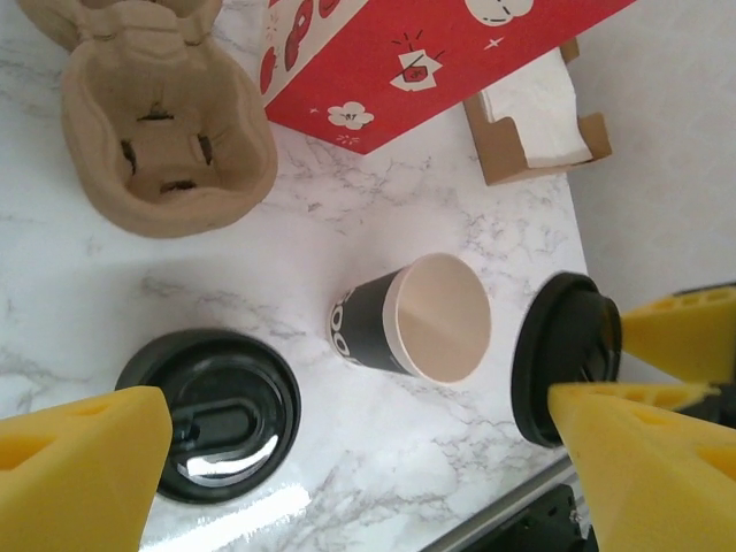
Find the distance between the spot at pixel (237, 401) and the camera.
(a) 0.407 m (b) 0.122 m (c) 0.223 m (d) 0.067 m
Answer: (c)
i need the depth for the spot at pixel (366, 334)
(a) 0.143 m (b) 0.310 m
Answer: (b)
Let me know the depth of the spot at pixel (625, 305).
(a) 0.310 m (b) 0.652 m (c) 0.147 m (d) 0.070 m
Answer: (b)
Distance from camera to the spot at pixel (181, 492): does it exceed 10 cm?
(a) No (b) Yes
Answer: (b)
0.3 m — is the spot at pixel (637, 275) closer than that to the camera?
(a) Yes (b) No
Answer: (b)
